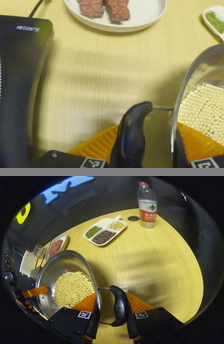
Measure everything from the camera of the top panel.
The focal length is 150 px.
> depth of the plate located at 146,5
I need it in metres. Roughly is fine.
The plate located at 146,5 sits about 0.26 metres away.
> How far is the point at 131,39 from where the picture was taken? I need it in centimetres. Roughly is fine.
The point at 131,39 sits about 24 centimetres away.
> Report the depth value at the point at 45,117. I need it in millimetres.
The camera is 183 millimetres from the point at 45,117.
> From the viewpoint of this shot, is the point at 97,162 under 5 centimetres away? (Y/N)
N
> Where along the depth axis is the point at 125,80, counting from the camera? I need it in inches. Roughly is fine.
About 8 inches.
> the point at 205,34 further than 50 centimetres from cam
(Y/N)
N
